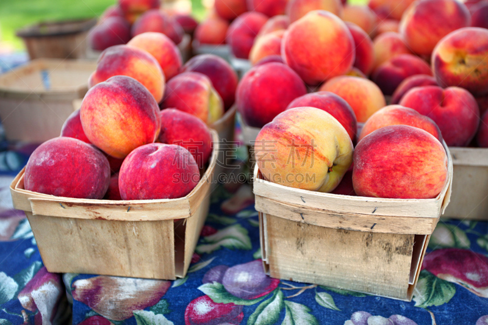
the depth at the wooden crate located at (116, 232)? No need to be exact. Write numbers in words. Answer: Thirty-six centimetres
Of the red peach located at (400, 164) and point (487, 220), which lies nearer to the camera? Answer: The red peach located at (400, 164)
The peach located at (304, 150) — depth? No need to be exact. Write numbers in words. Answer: Thirty-five centimetres
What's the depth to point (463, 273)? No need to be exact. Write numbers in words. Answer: Thirty-nine centimetres
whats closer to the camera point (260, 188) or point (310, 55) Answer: Point (260, 188)
